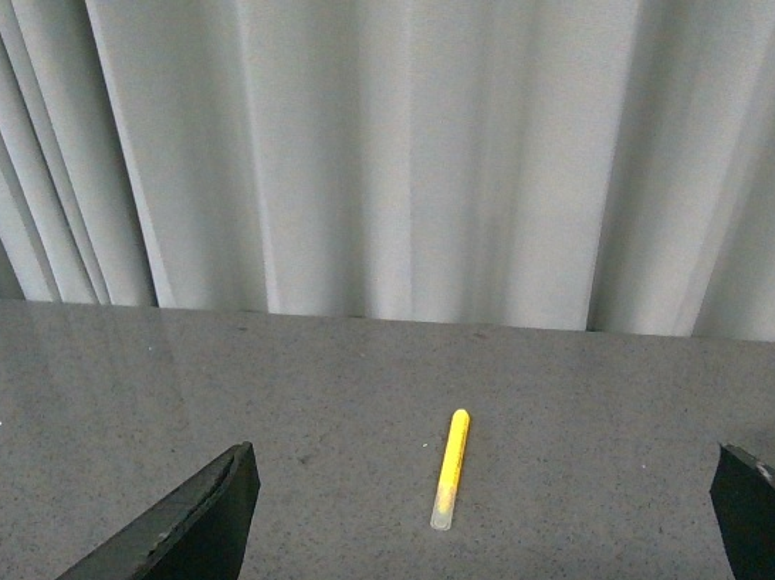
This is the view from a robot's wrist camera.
The gripper's remaining advance to be level with the yellow marker @ (442, 518) is 0.227 m.
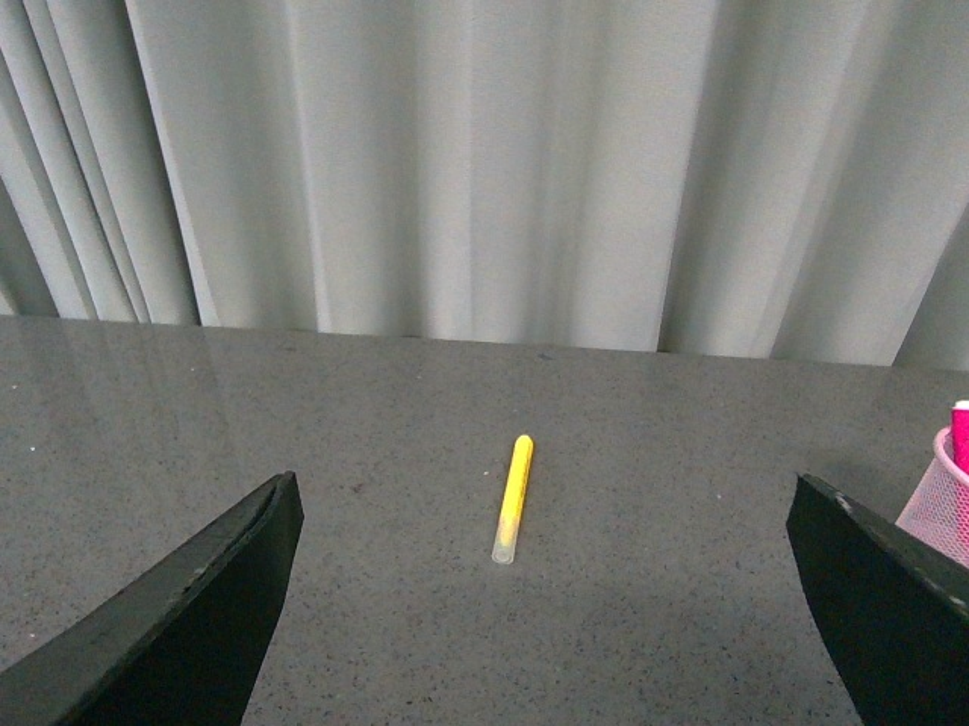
The gripper's remaining advance to be level with the yellow marker @ (503, 552) is 0.227 m.
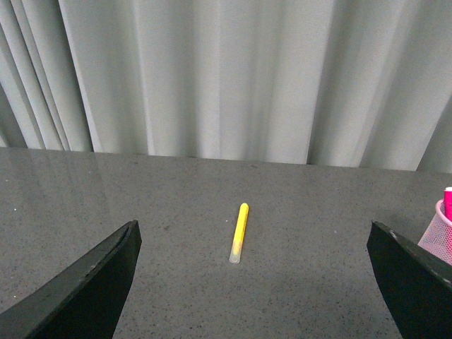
The gripper's remaining advance to be level with the pink pen @ (448, 192) is 0.250 m.
